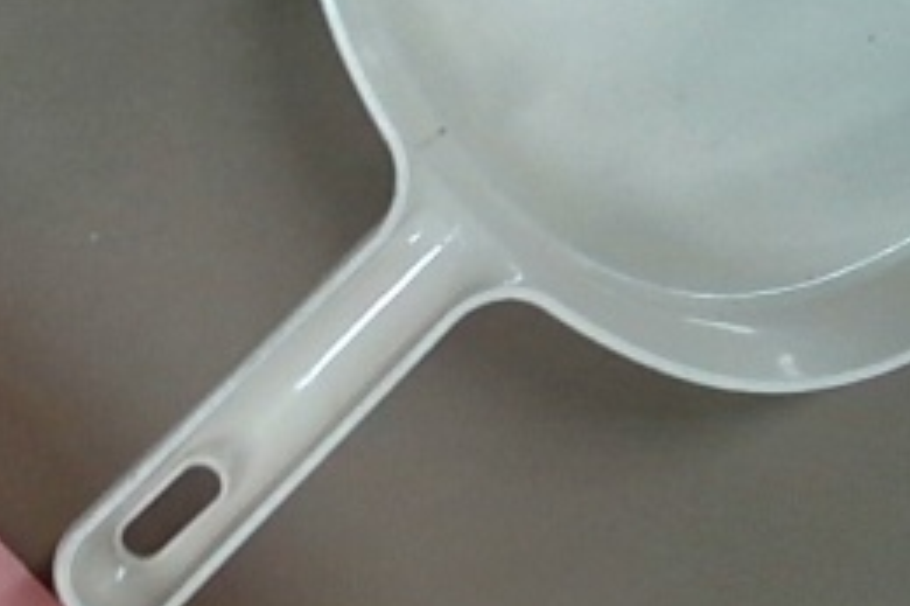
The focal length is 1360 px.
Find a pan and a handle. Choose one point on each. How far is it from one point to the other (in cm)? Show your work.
Pan: pixel (736, 68), depth ≈ 36.1 cm
Handle: pixel (201, 492), depth ≈ 33.7 cm
Difference in the image plane ≈ 18.1 cm
Depth difference = 36.1 - 33.7 = 2.4 cm
Total distance = √(difference in the image plane² + depth difference²) = √(18.1² + 2.4²) = 18.3 cm
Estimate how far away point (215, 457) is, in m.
0.32
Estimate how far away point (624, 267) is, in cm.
37.7
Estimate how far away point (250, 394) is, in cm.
32.5
